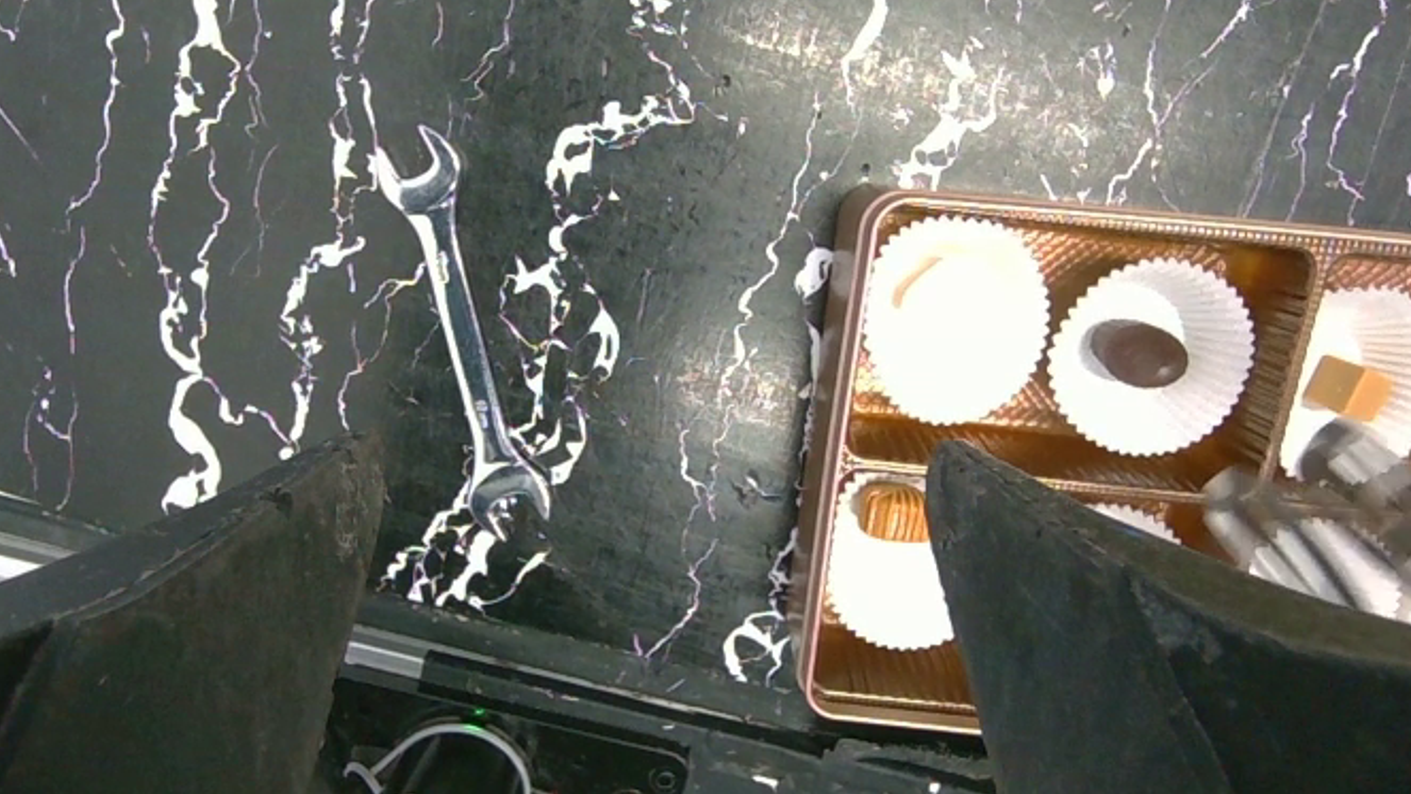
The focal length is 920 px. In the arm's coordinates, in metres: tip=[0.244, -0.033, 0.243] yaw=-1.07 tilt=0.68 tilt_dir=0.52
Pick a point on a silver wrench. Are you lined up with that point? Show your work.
Silver wrench: at (509, 482)
Spot straight below the gripper: (667, 283)
Offset right in the picture ~ -0.068 m
Offset up in the picture ~ -0.086 m
Picture right, in the arm's axes = (cos(yaw), sin(yaw)) = (cos(-1.07), sin(-1.07)) = (0.480, -0.877)
Picture up, in the arm's axes = (-sin(yaw), cos(yaw)) = (0.877, 0.480)
Move = offset right * picture right + offset up * picture up = -0.068 * (0.480, -0.877) + (-0.086) * (0.877, 0.480) = (-0.108, 0.018) m
Goal = tip + move = (0.244, -0.033) + (-0.108, 0.018) = (0.136, -0.015) m
Distance to move = sqrt((-0.108)**2 + 0.018**2) = 0.109 m
Lined up (within 0.02 m)? 0.109 >= 0.02, so no
